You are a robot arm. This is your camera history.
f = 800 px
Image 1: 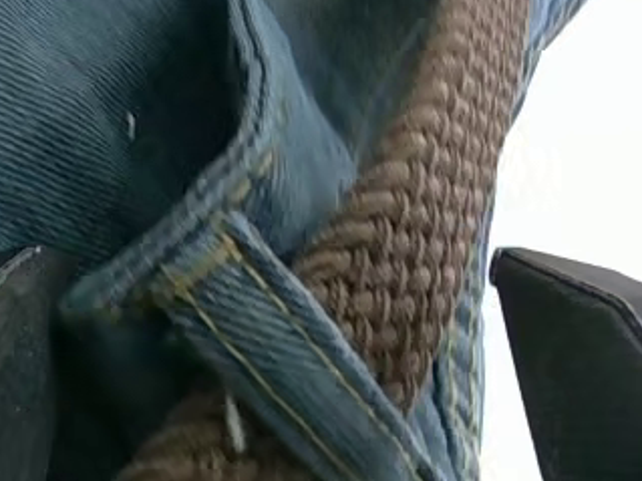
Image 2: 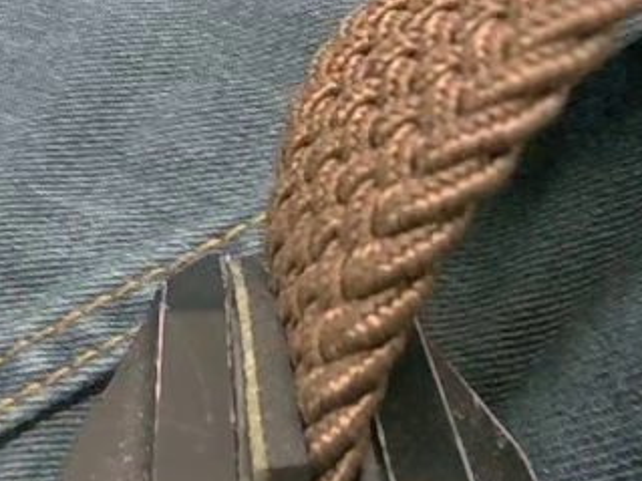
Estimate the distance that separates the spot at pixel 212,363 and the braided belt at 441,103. 2.8 cm.
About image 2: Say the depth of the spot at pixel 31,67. 11.6 cm.
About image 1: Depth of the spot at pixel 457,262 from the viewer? 8.9 cm.
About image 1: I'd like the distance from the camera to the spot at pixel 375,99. 12.1 cm.
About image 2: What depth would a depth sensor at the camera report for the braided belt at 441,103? 6.2 cm.
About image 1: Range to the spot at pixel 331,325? 7.3 cm.
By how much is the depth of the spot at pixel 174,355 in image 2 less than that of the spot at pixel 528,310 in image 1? 2.4 cm.
